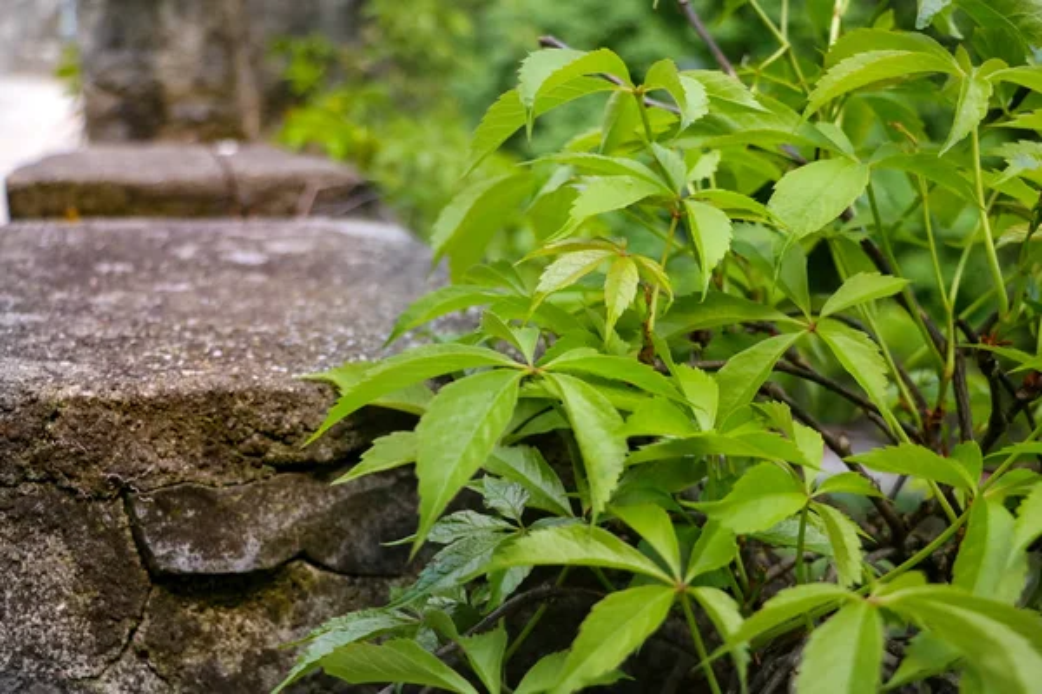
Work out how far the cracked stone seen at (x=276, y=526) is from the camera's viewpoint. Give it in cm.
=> 82.1 cm
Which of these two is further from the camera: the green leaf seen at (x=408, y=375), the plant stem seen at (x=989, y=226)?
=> the plant stem
